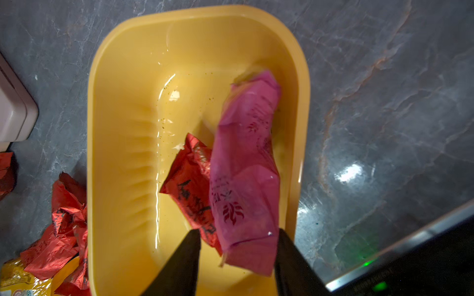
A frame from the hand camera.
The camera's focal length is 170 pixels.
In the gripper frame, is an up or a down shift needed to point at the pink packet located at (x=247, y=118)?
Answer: up
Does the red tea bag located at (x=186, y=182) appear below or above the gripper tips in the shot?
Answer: above
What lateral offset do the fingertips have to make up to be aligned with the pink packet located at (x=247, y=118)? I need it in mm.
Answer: right 8 mm
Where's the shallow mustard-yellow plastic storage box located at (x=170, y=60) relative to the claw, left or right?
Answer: left
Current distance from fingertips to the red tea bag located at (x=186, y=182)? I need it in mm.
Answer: about 61 mm
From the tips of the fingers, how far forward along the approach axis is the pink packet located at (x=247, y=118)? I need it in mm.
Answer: about 49 mm
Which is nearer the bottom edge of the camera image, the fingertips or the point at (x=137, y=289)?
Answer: the point at (x=137, y=289)
